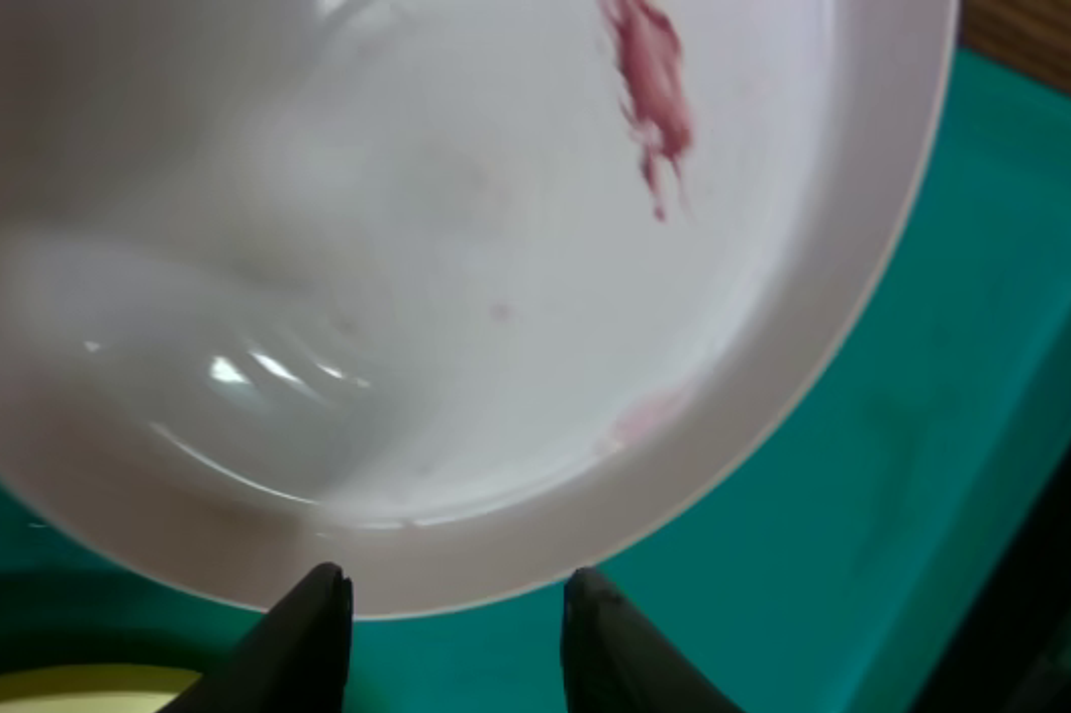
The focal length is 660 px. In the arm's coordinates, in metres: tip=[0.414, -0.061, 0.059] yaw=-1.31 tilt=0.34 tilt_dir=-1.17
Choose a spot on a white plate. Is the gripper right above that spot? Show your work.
White plate: pixel (417, 303)
Going straight down, the gripper lands at: (367, 419)
Offset right in the image ≈ 0.012 m
Offset up in the image ≈ 0.026 m
Image right, in the arm's axes = (cos(yaw), sin(yaw)) = (cos(-1.31), sin(-1.31)) = (0.258, -0.966)
Image up, in the arm's axes = (-sin(yaw), cos(yaw)) = (0.966, 0.258)
Move = offset right × image right + offset up × image up = 0.012 × (0.258, -0.966) + 0.026 × (0.966, 0.258) = (0.028, -0.005) m
Target = tip + move = (0.414, -0.061) + (0.028, -0.005) = (0.442, -0.066) m
Length of the move = √(0.028² + (-0.005)²) = 0.028 m
Lined up (within 0.02 m)? 0.028 ≥ 0.02, so no
